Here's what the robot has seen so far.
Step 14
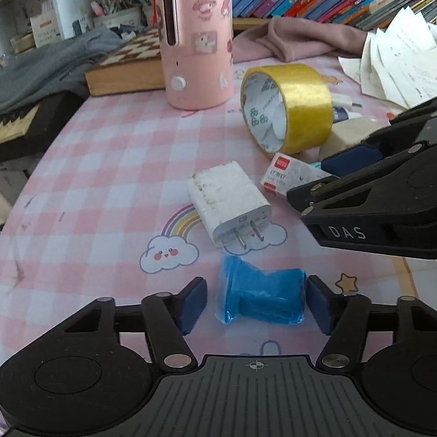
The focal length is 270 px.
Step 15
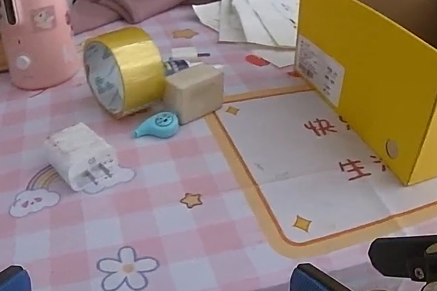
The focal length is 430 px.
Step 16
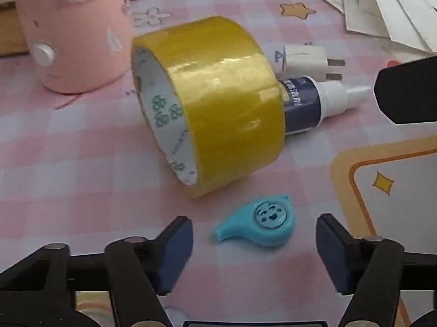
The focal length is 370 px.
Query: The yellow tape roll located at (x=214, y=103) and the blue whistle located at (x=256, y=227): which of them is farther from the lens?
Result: blue whistle
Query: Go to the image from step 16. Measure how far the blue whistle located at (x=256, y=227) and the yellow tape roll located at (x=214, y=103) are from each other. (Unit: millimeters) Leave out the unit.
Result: 65
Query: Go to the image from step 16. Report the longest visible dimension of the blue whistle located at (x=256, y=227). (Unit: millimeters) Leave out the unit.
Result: 40
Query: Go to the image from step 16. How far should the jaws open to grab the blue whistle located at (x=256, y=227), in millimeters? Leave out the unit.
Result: 22
